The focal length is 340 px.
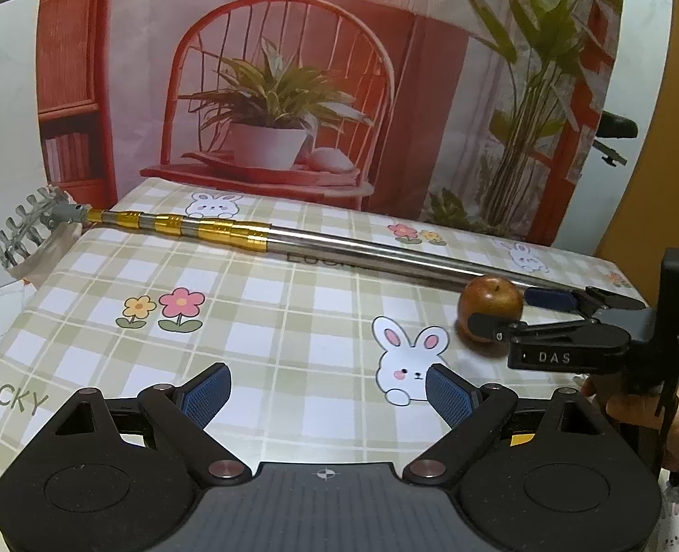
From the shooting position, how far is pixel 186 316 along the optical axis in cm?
26.8

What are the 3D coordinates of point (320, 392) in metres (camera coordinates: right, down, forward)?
(-0.014, 0.084, 0.237)

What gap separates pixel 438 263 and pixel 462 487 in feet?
1.061

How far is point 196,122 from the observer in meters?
0.544

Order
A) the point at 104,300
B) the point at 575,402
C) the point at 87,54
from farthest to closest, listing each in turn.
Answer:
the point at 87,54 → the point at 104,300 → the point at 575,402

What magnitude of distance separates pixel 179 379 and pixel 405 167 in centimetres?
57.0

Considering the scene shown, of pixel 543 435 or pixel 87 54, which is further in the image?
pixel 87 54

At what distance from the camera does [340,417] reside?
22.3 cm

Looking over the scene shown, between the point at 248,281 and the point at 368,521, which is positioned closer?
the point at 368,521

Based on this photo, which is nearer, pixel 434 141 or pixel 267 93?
pixel 267 93

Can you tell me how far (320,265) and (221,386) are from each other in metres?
0.244

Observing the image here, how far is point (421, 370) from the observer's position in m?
0.269

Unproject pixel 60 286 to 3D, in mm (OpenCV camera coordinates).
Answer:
(-278, 8, 257)

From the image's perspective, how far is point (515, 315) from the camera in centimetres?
27.7

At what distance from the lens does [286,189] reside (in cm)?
64.6

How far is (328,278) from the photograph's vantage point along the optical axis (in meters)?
0.344

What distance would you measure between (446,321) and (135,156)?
624 millimetres

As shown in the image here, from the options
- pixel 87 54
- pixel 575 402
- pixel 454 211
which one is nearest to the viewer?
pixel 575 402

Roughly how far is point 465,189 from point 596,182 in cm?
59.2

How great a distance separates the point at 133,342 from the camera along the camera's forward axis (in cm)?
23.4

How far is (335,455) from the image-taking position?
0.199 meters

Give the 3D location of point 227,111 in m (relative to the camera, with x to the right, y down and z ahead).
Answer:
(-0.198, -0.296, 0.541)

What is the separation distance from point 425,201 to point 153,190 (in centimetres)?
52.0
